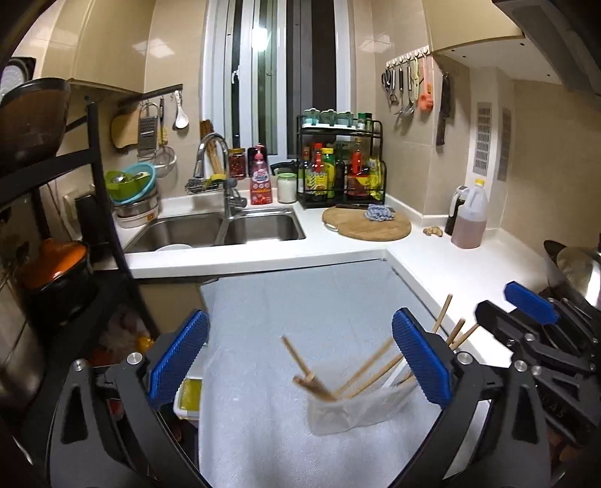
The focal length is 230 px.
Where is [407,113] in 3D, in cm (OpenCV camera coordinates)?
(43.1, -52.9, 75.6)

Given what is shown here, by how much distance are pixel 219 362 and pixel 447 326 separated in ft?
1.577

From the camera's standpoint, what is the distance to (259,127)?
1088mm

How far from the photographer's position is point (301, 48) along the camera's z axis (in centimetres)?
89.7

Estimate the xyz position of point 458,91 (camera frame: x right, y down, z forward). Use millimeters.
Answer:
(597, -579, 578)

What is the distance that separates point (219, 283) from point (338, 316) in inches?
13.18

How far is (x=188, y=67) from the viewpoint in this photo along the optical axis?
778 millimetres

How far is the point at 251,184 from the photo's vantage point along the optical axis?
104.3 cm

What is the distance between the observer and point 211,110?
99.5 centimetres

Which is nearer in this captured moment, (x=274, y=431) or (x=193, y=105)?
(x=274, y=431)

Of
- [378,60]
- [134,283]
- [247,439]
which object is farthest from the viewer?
[378,60]

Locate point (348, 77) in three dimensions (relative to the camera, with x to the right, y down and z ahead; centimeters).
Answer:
(25.5, -89.0, 97.7)

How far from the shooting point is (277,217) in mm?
1010

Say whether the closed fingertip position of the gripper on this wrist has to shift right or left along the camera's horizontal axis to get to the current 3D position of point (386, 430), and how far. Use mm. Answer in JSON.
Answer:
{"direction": "right", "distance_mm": 135}

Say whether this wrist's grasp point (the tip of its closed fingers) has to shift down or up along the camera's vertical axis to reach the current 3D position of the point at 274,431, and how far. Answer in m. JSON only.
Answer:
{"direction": "down", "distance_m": 0.253}

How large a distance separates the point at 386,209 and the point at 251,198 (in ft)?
2.025

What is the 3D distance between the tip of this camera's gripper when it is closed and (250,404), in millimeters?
305

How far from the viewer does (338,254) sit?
0.672m

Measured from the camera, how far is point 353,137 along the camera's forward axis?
3.446 feet

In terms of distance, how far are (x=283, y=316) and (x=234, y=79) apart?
1.159 m

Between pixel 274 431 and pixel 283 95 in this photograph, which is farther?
pixel 283 95

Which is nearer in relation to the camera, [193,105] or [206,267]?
[206,267]

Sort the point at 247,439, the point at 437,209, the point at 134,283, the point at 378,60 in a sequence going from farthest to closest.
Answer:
the point at 378,60 → the point at 437,209 → the point at 134,283 → the point at 247,439

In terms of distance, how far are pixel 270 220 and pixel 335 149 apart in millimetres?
460

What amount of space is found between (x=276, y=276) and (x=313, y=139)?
0.707m

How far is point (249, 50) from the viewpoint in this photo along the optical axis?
878mm

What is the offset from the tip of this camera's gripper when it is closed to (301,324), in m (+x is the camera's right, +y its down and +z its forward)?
(0.000, 0.140, 0.354)
